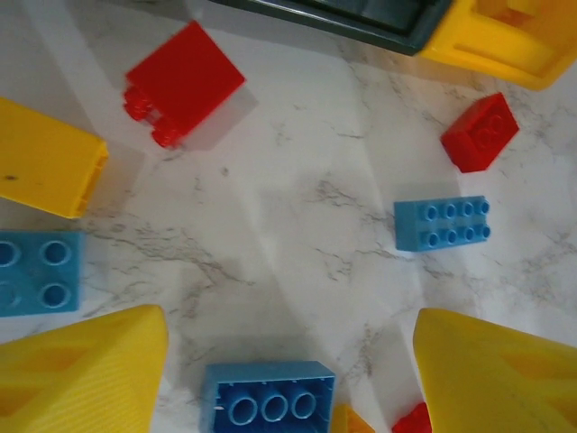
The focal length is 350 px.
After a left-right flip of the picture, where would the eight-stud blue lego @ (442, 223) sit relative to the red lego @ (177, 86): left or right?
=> left
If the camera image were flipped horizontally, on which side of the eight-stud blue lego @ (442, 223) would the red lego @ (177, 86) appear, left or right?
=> right
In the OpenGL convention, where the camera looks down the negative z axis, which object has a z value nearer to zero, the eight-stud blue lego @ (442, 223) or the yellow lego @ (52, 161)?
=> the yellow lego
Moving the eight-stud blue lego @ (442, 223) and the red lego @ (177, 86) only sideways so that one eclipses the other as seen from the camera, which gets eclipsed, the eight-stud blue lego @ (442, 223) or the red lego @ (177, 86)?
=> the eight-stud blue lego
